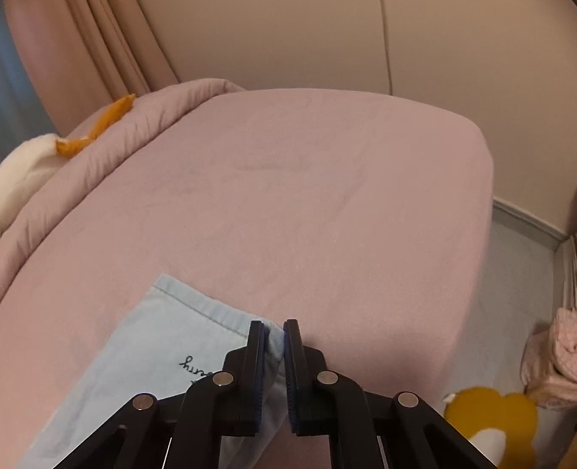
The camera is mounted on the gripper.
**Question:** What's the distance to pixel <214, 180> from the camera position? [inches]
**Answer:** 11.4in

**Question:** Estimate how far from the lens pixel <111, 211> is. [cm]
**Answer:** 33.7cm

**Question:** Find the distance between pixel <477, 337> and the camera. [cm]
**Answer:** 57.6cm

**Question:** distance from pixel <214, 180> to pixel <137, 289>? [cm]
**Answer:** 14.8cm

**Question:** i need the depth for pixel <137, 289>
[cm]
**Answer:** 20.2cm

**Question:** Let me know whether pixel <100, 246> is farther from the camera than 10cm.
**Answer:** Yes

